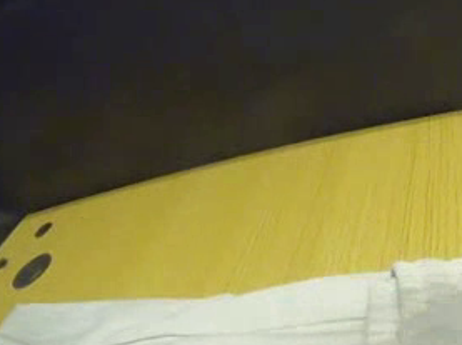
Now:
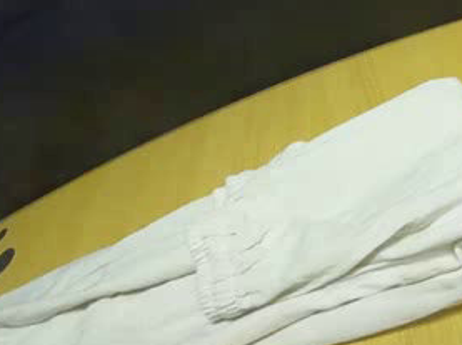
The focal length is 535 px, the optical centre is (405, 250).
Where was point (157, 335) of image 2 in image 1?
out of view
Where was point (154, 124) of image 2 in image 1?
[276, 130]
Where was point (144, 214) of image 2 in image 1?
[236, 265]
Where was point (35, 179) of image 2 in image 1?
[98, 170]
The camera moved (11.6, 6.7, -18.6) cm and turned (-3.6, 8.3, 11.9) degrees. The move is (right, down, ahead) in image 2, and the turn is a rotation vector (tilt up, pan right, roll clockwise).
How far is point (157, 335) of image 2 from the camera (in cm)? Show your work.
Same point in image 1: out of view, so can't triangulate
Depth by eye ≈ 39.4 cm
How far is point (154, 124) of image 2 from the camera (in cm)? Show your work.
Same point in image 1: (276, 130)
Lens distortion: too large to triangulate
Depth by eye ≈ 62.9 cm
